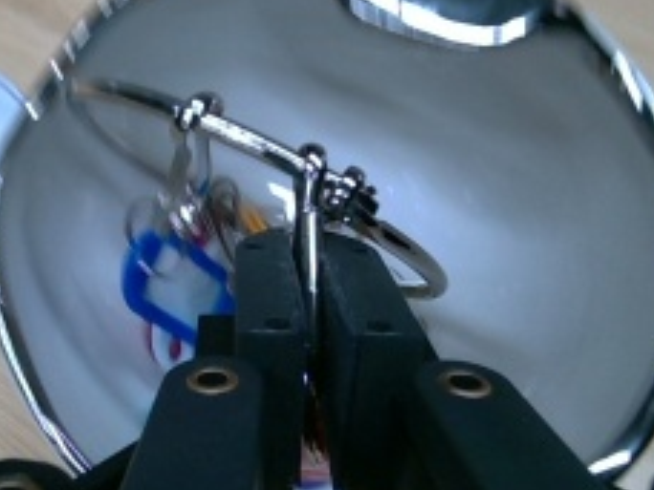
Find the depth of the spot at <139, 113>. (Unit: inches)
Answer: 5.3 in
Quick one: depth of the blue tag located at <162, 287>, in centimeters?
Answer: 14.8 cm
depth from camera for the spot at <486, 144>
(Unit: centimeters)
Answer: 15.5 cm
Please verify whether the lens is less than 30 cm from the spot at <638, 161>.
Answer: yes
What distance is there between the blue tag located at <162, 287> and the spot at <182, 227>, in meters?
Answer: 0.016 m
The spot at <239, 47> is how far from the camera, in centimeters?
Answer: 14.1 cm
